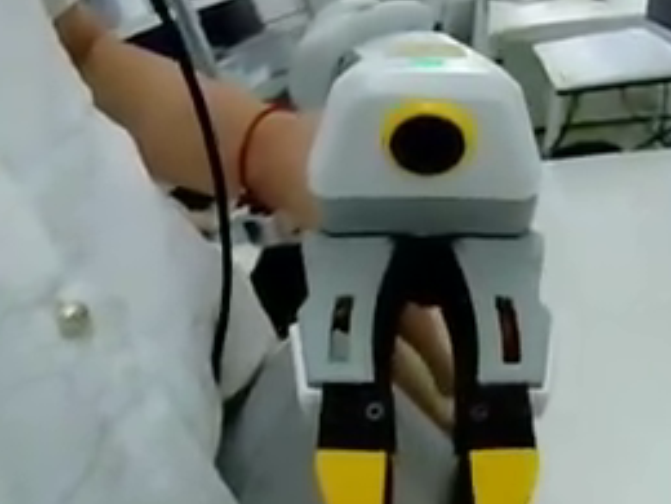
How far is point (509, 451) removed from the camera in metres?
0.152

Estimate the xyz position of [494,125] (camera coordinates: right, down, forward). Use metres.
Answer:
(0.046, -0.040, 0.158)

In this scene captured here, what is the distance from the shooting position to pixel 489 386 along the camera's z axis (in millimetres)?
162

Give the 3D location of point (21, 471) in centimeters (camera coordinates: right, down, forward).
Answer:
(-10.8, 6.3, 15.1)

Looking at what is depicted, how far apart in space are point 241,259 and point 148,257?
109.6 cm

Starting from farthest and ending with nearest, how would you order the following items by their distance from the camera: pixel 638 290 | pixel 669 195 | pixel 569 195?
pixel 569 195 → pixel 669 195 → pixel 638 290

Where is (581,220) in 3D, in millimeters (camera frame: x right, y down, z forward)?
(279, -47, 589)

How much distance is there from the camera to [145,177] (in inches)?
10.06

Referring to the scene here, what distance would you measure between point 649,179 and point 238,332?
0.578 metres

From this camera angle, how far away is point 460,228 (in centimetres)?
19.1

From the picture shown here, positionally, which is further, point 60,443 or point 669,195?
point 669,195

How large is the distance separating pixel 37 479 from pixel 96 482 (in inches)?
0.97

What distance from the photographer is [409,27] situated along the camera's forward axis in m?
0.191

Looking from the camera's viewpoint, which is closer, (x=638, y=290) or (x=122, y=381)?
(x=122, y=381)

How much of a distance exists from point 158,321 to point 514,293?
14.1 cm

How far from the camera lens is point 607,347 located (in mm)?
411

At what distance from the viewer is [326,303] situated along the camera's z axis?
185mm

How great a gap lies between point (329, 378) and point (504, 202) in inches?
3.24

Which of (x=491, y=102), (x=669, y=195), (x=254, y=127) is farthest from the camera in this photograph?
(x=669, y=195)

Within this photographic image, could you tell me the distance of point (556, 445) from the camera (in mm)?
350

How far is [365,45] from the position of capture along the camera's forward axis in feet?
0.599

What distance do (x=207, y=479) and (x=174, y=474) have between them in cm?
1.9

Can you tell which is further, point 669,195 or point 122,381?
point 669,195
